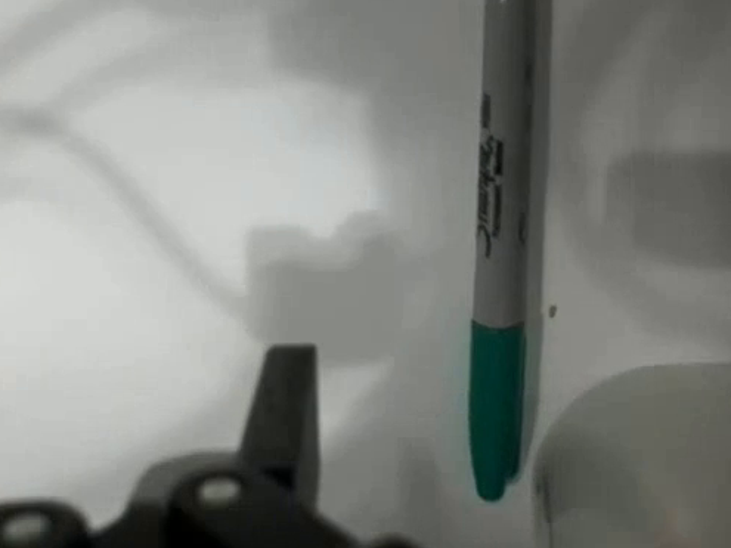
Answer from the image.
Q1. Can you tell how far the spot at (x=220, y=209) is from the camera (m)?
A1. Roughly 0.269 m from the viewpoint.

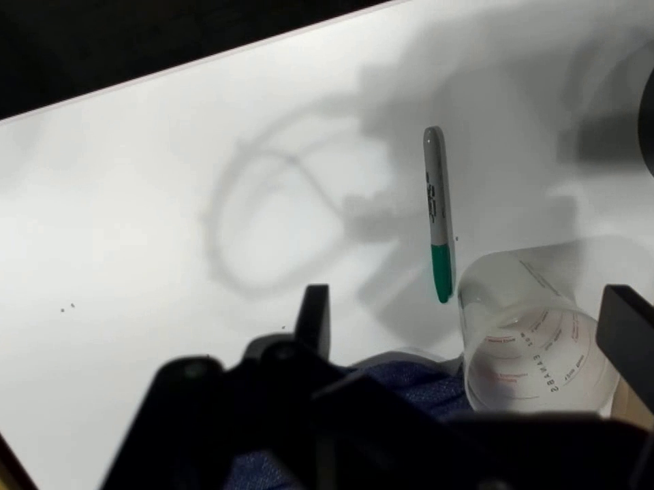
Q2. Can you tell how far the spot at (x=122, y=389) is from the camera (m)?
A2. Roughly 0.468 m from the viewpoint.

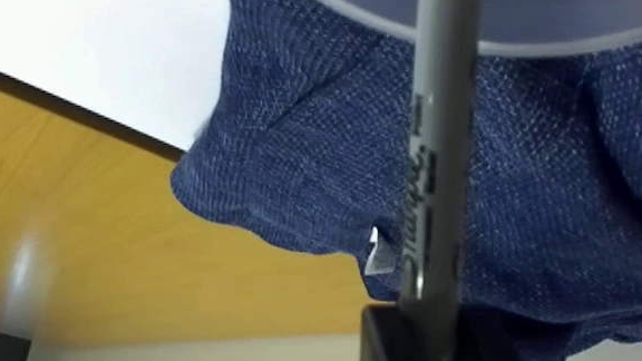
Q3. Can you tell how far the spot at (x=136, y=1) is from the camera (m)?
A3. Roughly 0.426 m from the viewpoint.

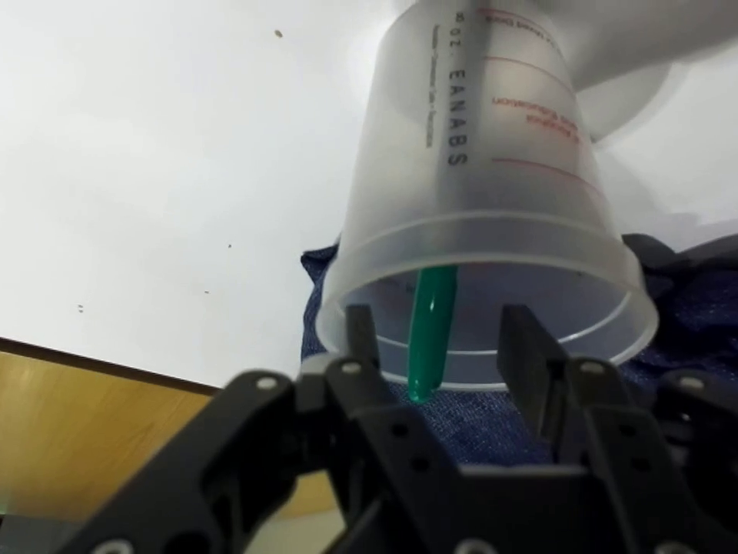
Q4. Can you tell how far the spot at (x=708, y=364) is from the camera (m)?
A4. Roughly 0.317 m from the viewpoint.

